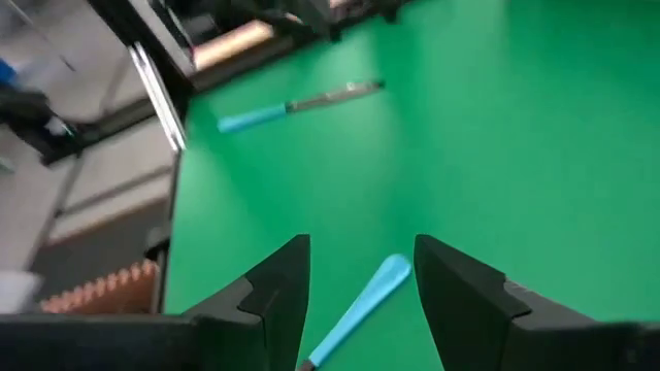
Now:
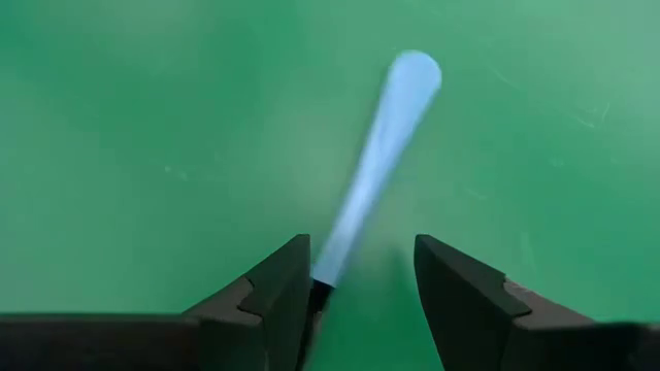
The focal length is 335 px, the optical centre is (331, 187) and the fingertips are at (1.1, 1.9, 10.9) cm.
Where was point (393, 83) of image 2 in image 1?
[381, 268]
